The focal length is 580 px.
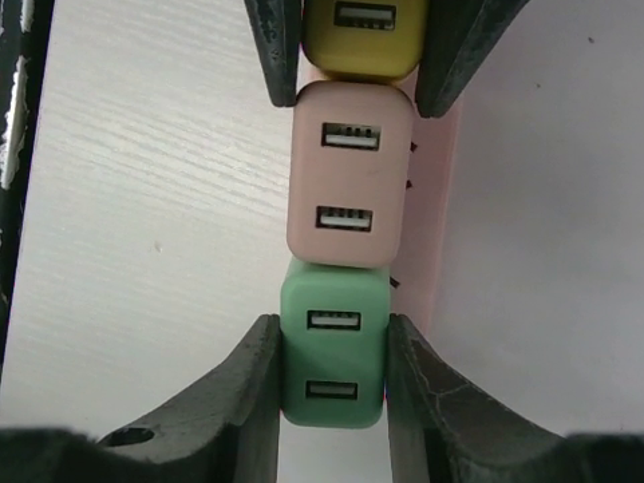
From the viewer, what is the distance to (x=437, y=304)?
0.207 metres

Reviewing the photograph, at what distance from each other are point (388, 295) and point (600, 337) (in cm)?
11.1

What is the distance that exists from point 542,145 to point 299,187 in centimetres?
10.3

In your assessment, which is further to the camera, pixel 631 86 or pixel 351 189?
pixel 631 86

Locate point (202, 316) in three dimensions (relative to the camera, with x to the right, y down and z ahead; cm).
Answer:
(-4.5, 2.8, 21.9)

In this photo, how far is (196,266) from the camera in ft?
0.702

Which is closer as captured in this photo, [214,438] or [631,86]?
[214,438]

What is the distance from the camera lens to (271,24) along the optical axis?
0.316 feet

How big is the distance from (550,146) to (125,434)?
0.162 m

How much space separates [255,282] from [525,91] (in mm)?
114

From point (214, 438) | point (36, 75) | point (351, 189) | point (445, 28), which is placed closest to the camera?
point (214, 438)

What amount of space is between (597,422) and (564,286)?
56 millimetres

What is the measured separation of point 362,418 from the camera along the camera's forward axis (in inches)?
5.44

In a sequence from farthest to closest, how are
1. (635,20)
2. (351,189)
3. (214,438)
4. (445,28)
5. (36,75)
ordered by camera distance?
(36,75) > (635,20) > (351,189) > (445,28) > (214,438)

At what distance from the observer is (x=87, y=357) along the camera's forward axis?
22.8cm

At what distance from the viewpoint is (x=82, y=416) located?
0.772 ft

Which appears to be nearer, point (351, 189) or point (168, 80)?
point (351, 189)

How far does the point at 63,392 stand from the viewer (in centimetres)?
23.4

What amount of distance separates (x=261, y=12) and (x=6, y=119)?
0.505 feet

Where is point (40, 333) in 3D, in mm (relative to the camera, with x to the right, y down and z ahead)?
(-110, 36, 228)

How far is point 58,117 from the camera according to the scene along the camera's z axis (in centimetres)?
20.7

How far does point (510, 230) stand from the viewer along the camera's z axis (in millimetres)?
197

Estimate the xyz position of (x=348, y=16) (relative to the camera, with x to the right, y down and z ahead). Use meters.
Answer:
(0.005, -0.044, 0.116)
